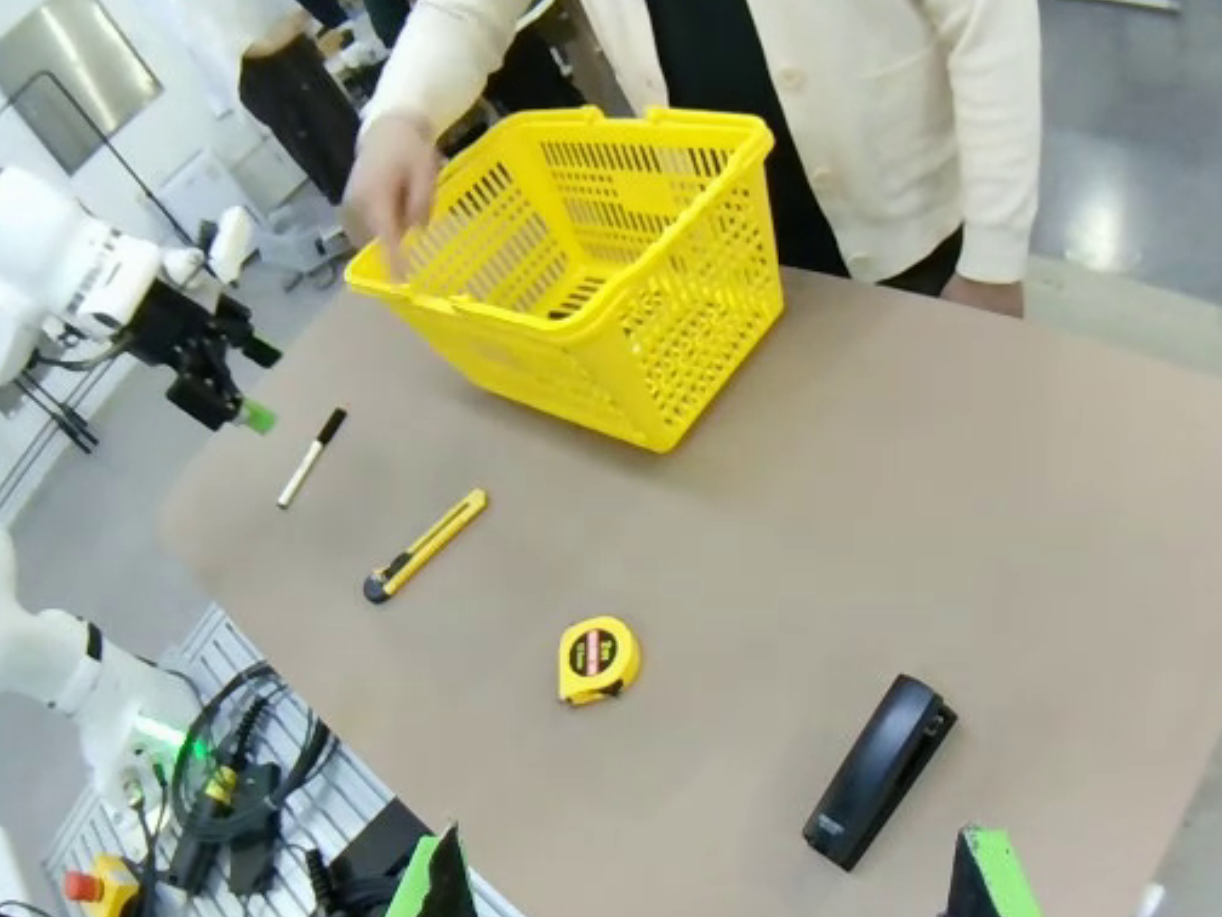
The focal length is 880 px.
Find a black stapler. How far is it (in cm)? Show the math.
Position in the image: (881, 770)
Opposite edges: (822, 856), (932, 690)
Size in the image = √((932 − 822)² + (856 − 690)²) = 199 px
Physical size ≈ 11.4 cm
Depth = focal length × physical size / size in the image = 880 × 11.4 / 199 = 50.4 cm
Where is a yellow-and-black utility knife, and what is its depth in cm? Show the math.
Position in the image: (425, 547)
Opposite edges: (368, 598), (485, 492)
Size in the image = √((485 − 368)² + (598 − 492)²) = 158 px
Physical size ≈ 14.6 cm
Depth = focal length × physical size / size in the image = 880 × 14.6 / 158 = 81.3 cm
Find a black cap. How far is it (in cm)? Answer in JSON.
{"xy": [335, 425], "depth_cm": 95.0}
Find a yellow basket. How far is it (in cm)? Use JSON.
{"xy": [580, 268], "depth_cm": 91.0}
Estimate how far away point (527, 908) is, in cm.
56.6
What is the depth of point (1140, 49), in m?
2.325
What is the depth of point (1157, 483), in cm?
56.1
